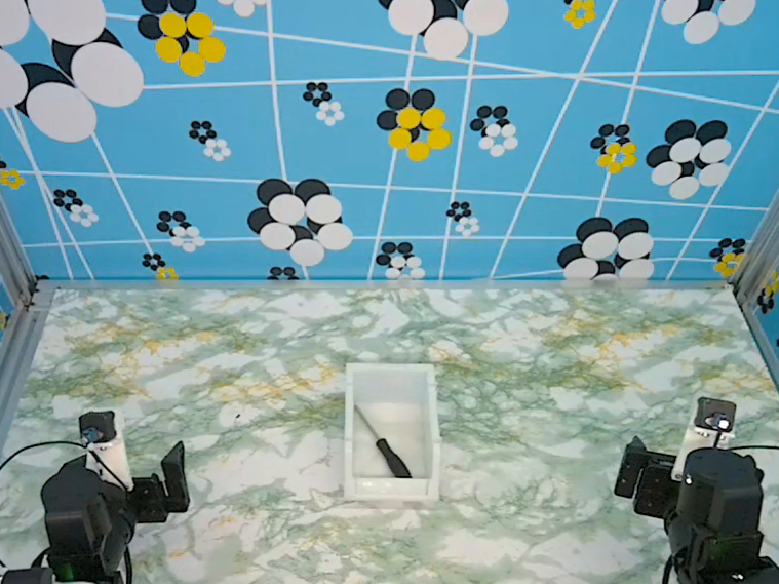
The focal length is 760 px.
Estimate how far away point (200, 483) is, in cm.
100.2
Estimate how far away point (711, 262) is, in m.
1.23
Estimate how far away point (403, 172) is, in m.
1.11
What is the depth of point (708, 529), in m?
0.68
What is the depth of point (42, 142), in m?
1.07
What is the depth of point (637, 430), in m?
1.05
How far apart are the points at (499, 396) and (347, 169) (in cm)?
39.9
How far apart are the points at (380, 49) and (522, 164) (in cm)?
27.6
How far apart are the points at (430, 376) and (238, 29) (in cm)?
50.5
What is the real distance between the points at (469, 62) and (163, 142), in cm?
43.5
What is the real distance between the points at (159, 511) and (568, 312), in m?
0.70
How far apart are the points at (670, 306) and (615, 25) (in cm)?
45.6
